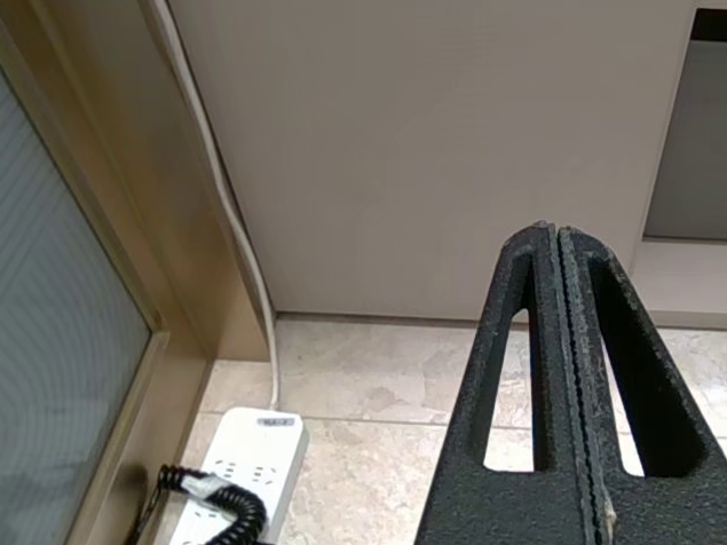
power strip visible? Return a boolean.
True
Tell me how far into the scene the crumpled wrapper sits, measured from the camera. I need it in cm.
I can't answer that: there isn't a crumpled wrapper in the photo.
